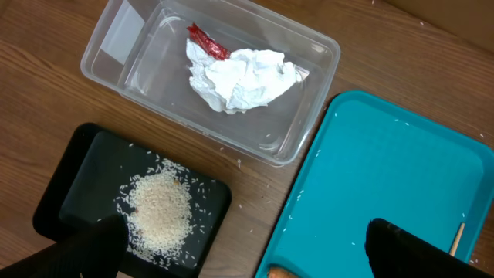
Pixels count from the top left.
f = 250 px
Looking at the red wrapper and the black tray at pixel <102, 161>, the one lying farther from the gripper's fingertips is the black tray.
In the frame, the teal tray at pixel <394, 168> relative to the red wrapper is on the right.
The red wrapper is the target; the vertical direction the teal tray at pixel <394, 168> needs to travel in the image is up.
